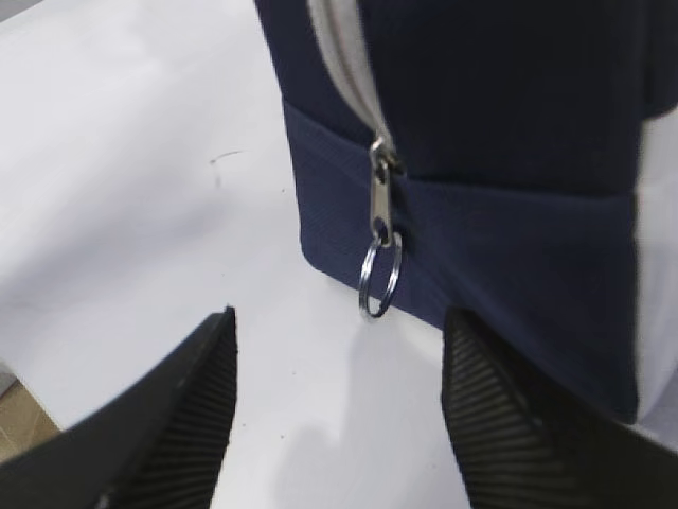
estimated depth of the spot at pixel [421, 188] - 13cm
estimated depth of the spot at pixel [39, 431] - 21cm
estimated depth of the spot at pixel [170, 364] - 9cm
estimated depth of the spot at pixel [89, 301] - 26cm
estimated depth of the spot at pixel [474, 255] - 13cm
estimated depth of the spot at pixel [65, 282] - 27cm
